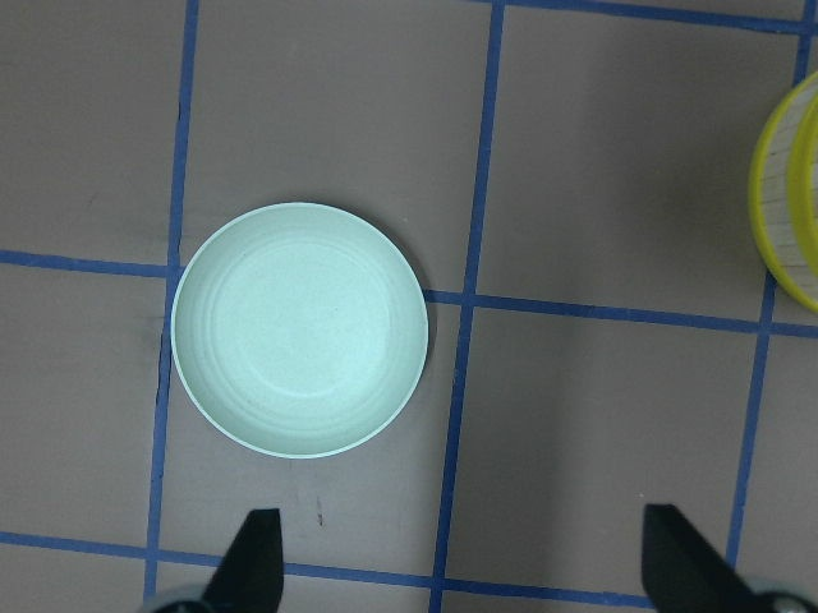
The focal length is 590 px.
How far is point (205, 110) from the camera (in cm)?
47.8
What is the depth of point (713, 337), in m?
0.485
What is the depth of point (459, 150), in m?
0.478
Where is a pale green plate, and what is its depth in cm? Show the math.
Location: (300, 331)
Edges: (171, 330), (428, 330)
Size in the image = 428 - 171 = 257 px
Real size: about 20.1 cm
Distance = focal length * real size / size in the image = 590 * 20.1 / 257 = 46.1 cm
